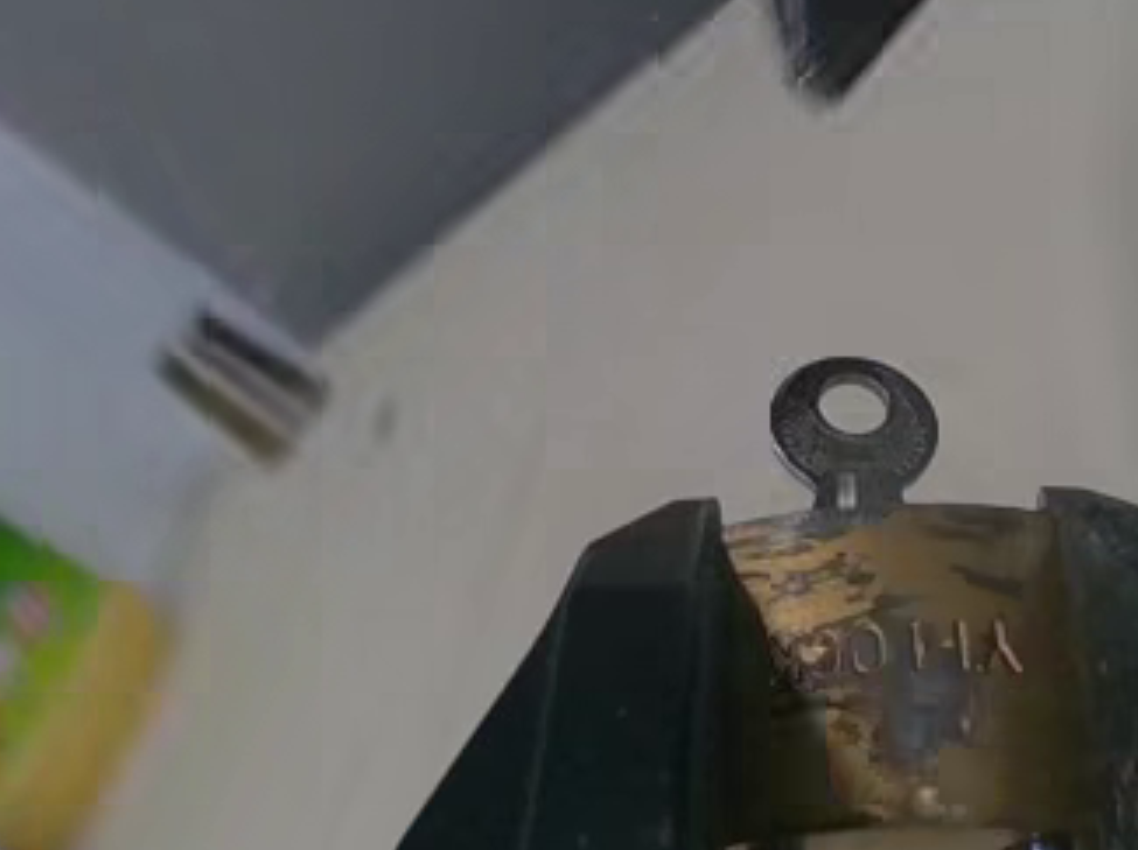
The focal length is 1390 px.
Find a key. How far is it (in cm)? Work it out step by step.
Position in the image: (849, 428)
Endpoints: (772, 435), (936, 435)
Size in pixels = 936 − 772 = 164 px
Real size ≈ 1.4 cm
Depth = focal length × real size / size in pixels = 1390 × 1.4 / 164 = 11.9 cm
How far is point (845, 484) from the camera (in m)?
0.113
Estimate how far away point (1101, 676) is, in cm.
8.4
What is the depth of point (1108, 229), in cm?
29.0
